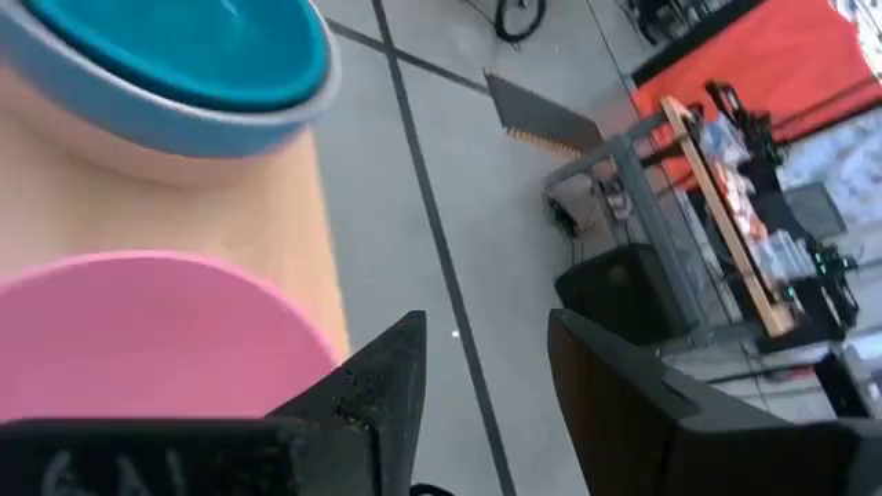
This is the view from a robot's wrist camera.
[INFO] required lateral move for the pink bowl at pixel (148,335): Left
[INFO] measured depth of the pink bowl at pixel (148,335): 18 cm
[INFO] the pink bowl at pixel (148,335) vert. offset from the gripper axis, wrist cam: Down: 4 cm
